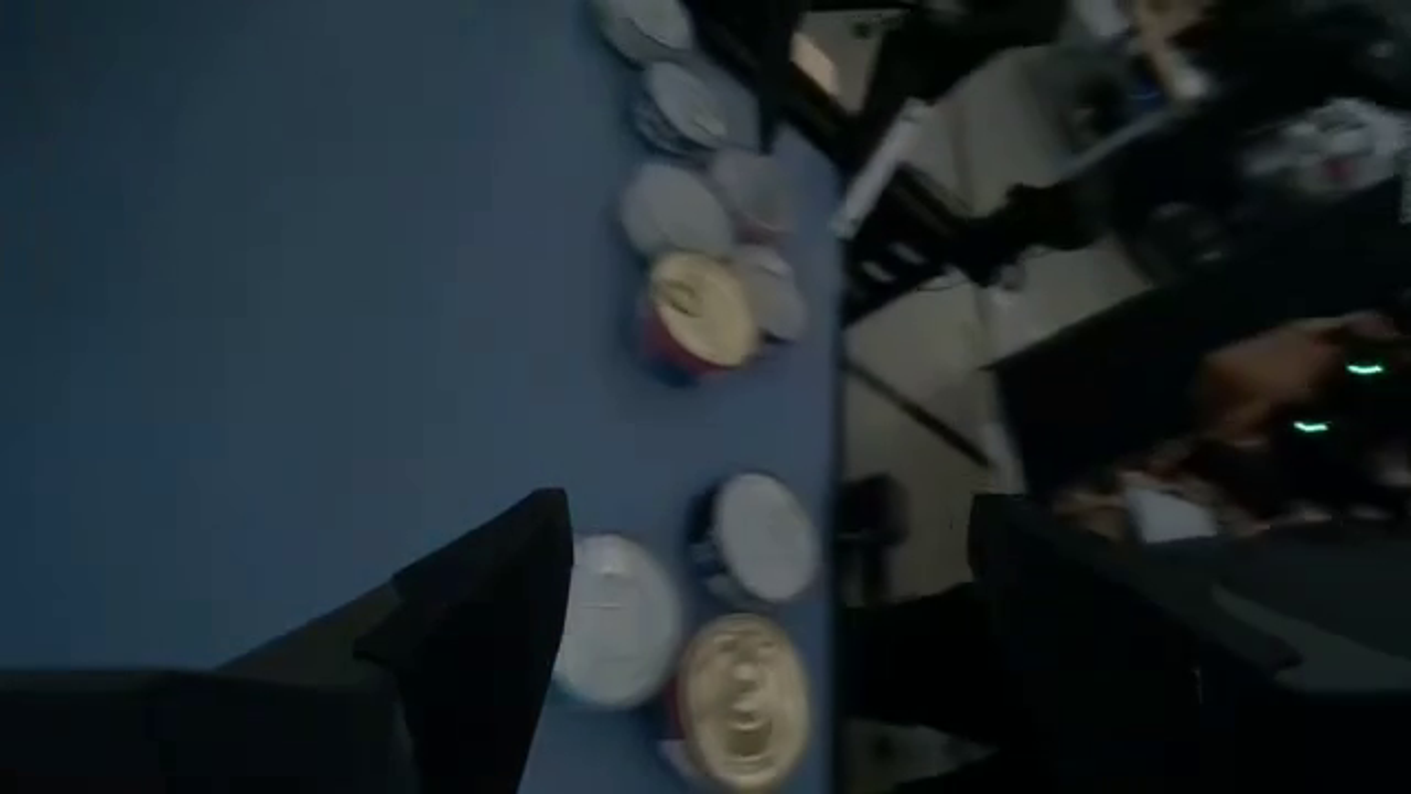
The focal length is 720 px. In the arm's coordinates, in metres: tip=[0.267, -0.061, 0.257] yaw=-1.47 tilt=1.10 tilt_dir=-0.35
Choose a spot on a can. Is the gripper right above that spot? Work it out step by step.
Can: pixel (733, 742)
Spot straight below the gripper: (296, 733)
Offset right in the picture ≈ 0.185 m
Offset up in the picture ≈ 0.009 m
Picture right, in the arm's axes = (cos(yaw), sin(yaw)) = (cos(-1.47), sin(-1.47)) = (0.101, -0.995)
Picture up, in the arm's axes = (-sin(yaw), cos(yaw)) = (0.995, 0.101)
Move = offset right × picture right + offset up × picture up = 0.185 × (0.101, -0.995) + 0.009 × (0.995, 0.101) = (0.028, -0.183) m
New position = tip + move = (0.267, -0.061) + (0.028, -0.183) = (0.295, -0.244) m
Length of the move = √(0.028² + (-0.183)²) = 0.185 m
Lined up (within 0.02 m)? 0.185 ≥ 0.02, so no
